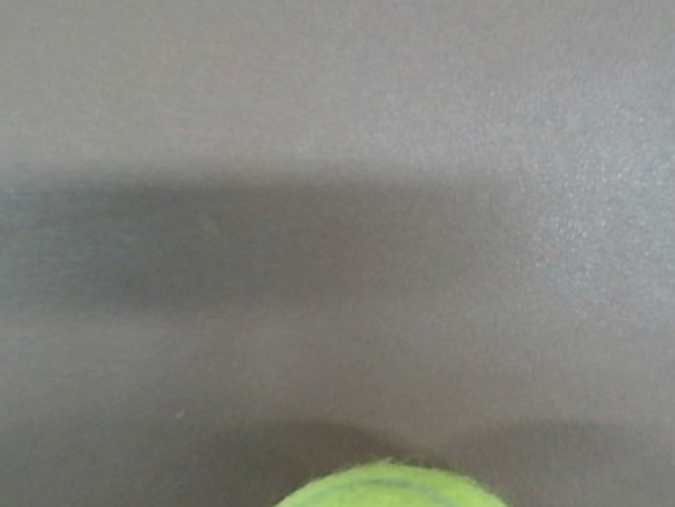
Operator: If I'm looking through this camera, how far away is the spot at <403, 356>? Tell me briefly.
Robot: Roughly 18.2 cm from the viewpoint.
Operator: distance from camera to the spot at <366, 68>? Tell me briefly.
Robot: 18.1 cm from the camera.
Operator: Estimate the distance that separates the spot at <366, 68> and the spot at <403, 356>. Tell me briefly.
Robot: 6.5 cm or so.
Operator: At what distance from the camera does the spot at <542, 304> appear? Tell me briefly.
Robot: That's 17.7 cm.
Operator: What depth does the camera see the spot at <659, 440> at? Tell me briefly.
Robot: The depth is 17.5 cm.
Operator: What is the depth value of the spot at <511, 140>? Tell me briefly.
Robot: Around 17.7 cm.
Operator: I want to know how far the spot at <639, 300> is from the camera. Tell me briefly.
Robot: I'd say 17.4 cm.
Operator: What depth would a depth sensor at the camera report for the spot at <567, 436>? Tell me briefly.
Robot: 17.7 cm.
